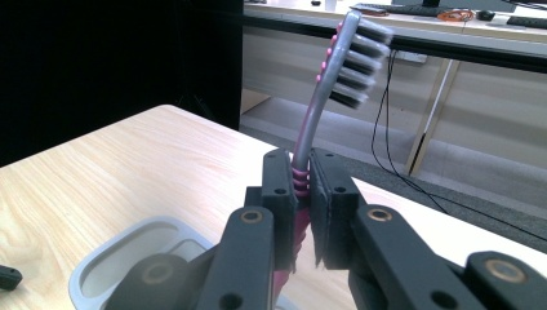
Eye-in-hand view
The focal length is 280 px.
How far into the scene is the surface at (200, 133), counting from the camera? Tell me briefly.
It's about 54.9 cm away.

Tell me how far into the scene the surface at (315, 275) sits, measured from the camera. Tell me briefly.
Somewhere near 29.9 cm.

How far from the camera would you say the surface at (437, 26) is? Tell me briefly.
I'd estimate 111.2 cm.

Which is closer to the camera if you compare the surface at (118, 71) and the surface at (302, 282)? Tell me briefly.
the surface at (302, 282)

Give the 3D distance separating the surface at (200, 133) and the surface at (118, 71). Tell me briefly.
Somewhere around 75.6 cm.

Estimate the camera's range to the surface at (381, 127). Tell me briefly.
150.8 cm, roughly.

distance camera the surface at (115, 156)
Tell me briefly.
It's 48.0 cm away.

